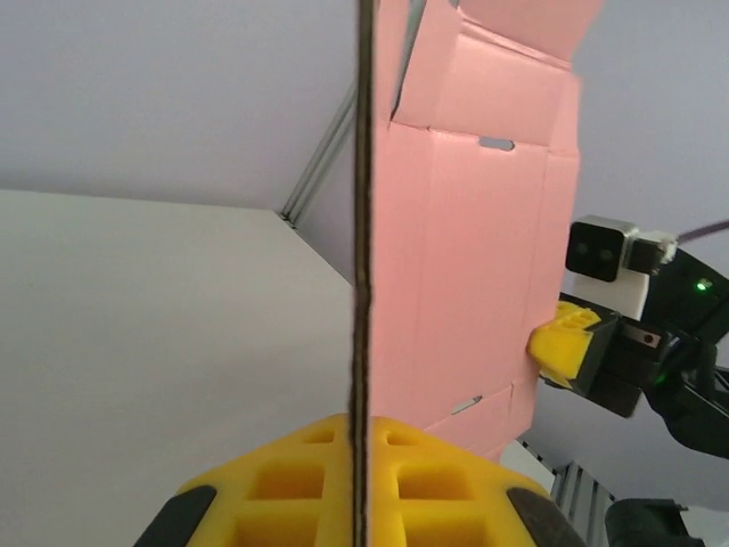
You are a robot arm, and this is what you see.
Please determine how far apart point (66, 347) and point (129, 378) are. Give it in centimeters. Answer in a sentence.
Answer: From point (66, 347) to point (129, 378) it is 6.2 cm.
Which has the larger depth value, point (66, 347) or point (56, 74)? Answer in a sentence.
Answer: Of point (66, 347) and point (56, 74), the one with the larger depth is point (56, 74).
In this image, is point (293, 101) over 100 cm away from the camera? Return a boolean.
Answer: False
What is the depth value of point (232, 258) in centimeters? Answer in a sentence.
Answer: Point (232, 258) sits 68.7 cm from the camera.
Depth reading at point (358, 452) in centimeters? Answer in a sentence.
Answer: By my estimate, point (358, 452) is 7.4 cm from the camera.
